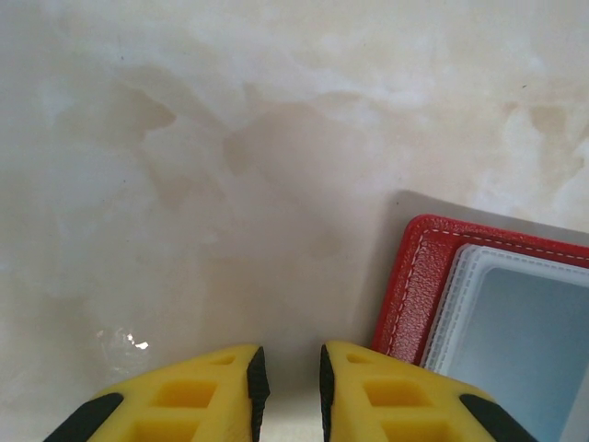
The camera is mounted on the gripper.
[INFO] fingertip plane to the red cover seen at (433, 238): 0.009 m
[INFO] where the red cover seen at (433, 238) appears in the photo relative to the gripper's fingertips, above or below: above
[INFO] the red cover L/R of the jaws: right
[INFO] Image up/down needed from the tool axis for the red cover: up
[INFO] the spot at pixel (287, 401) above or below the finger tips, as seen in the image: below
